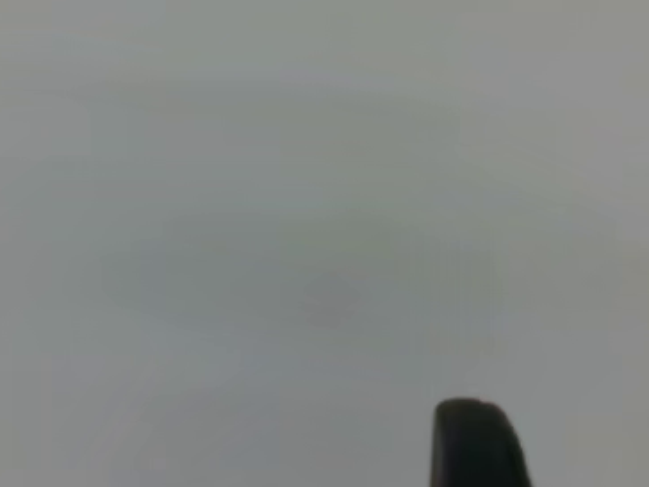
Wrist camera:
**Depth to the spot at pixel 459,279, please.**
51.4 cm

**Depth to the spot at pixel 601,293, please.**
51.5 cm

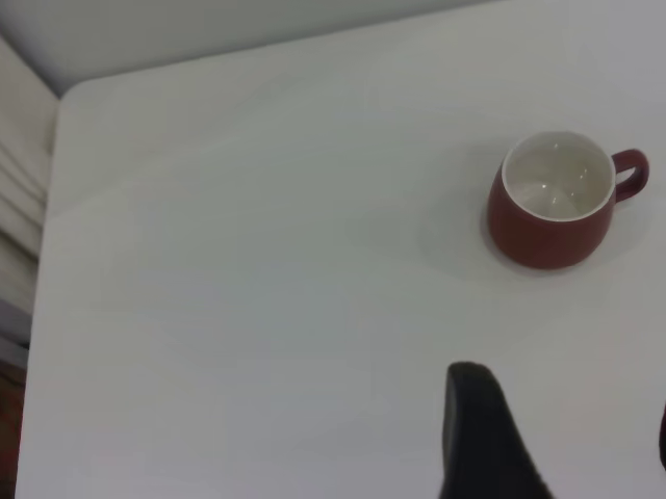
**Depth to the spot at pixel 565,366, please.**
49.5 cm

**Depth to the spot at pixel 136,77, please.**
69.1 cm

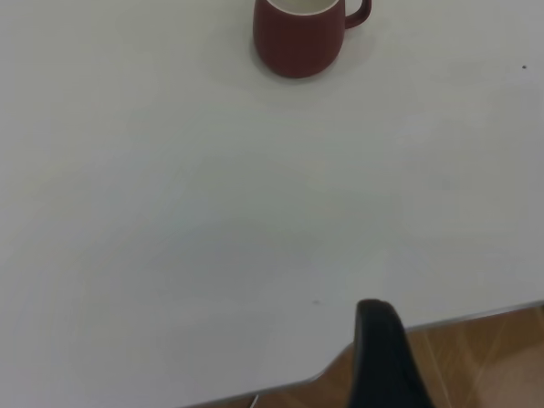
**Depth to the spot at pixel 145,340, please.**
46.6 cm

**Depth to the spot at pixel 89,335, please.**
46.8 cm

